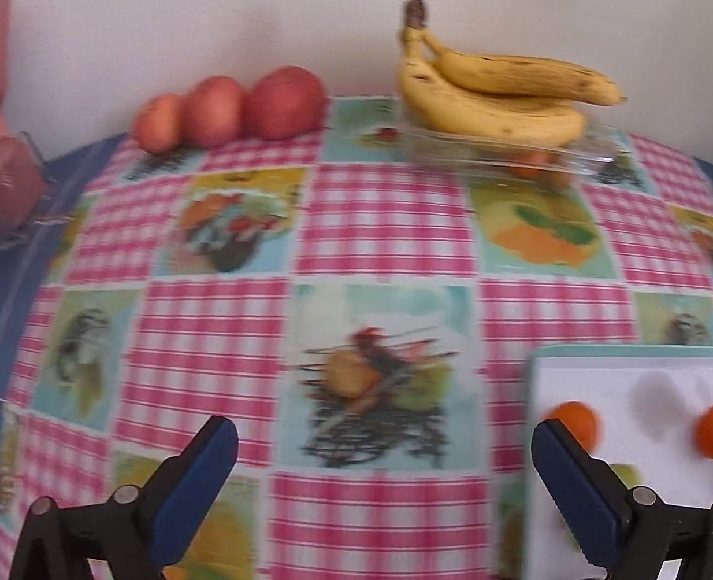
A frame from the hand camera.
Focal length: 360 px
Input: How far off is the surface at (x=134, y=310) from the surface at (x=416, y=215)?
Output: Straight-line distance, the surface at (x=416, y=215) to the surface at (x=134, y=310): 22.8 centimetres.
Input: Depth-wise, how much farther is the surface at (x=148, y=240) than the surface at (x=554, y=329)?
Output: Seen from the camera, the surface at (x=148, y=240) lies further off than the surface at (x=554, y=329) by about 6.4 centimetres.
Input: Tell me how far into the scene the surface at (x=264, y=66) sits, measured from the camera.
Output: The distance from the camera to the surface at (x=264, y=66) is 34.1 centimetres.
